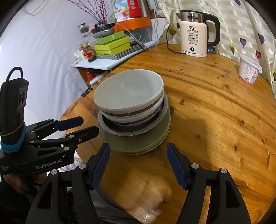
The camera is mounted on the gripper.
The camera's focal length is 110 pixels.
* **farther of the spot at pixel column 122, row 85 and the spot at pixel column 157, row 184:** spot at pixel column 122, row 85
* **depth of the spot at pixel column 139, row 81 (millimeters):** 182
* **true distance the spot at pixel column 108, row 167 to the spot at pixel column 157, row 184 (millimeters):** 99
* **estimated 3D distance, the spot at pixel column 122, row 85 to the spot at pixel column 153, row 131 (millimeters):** 100
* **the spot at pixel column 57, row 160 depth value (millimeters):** 79
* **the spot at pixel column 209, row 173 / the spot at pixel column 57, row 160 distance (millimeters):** 144
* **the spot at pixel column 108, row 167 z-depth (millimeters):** 185
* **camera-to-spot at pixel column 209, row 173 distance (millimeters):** 65
